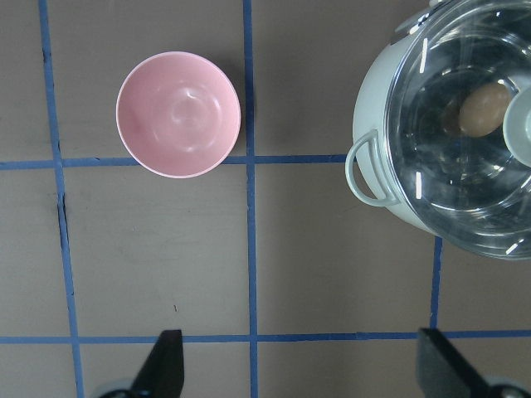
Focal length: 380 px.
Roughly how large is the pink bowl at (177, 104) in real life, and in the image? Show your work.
Real size ≈ 13.3 cm
Opposite edges: (178, 52), (178, 177)
Size in the image = 177 - 52 = 125 px
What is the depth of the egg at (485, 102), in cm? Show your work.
Real size ≈ 5.6 cm
Opposite edges: (473, 136), (493, 83)
Size in the image = √((493 - 473)² + (136 - 83)²) = 57 px
Depth = focal length × real size / size in the image = 380 × 5.6 / 57 = 37.3 cm
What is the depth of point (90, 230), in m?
0.493
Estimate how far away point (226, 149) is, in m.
0.426
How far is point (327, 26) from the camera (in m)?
0.452
